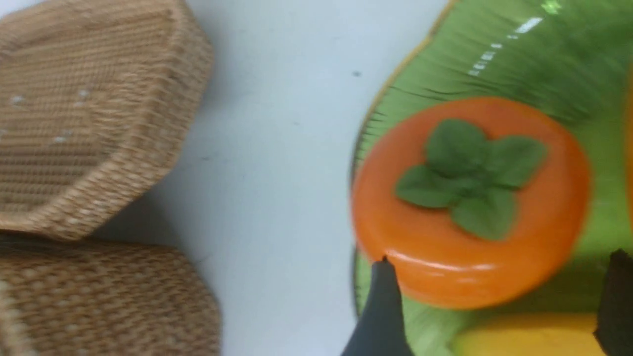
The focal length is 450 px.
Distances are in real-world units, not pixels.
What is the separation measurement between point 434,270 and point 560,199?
1.95 inches

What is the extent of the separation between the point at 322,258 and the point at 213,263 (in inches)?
3.39

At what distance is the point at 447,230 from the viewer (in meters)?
0.160

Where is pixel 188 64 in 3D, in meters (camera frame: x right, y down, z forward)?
(-0.082, -0.072, 0.267)

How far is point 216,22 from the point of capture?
0.309 metres

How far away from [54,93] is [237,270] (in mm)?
197

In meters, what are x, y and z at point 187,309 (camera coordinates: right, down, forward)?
(-0.090, 0.080, 0.293)

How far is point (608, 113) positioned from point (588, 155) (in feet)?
0.065

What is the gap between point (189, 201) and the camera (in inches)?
12.59

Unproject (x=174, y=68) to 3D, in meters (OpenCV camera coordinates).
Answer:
(-0.087, -0.067, 0.257)

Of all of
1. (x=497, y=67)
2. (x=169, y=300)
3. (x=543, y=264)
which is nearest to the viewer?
(x=543, y=264)

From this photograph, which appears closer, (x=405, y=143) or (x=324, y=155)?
(x=405, y=143)

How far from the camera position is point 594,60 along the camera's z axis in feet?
0.635

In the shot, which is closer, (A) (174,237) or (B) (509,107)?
(B) (509,107)

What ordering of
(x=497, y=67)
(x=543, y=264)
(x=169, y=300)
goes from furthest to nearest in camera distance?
(x=169, y=300) > (x=497, y=67) > (x=543, y=264)

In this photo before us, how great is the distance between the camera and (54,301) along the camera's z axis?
23.8 cm

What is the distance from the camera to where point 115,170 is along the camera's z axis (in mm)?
242

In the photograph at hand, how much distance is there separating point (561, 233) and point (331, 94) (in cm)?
15.0

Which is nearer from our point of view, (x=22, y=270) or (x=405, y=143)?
(x=405, y=143)

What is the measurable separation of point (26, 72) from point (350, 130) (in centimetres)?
29.0

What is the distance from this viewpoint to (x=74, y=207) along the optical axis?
0.249 meters

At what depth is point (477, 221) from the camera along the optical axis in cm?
15.7

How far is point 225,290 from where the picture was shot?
0.302 meters
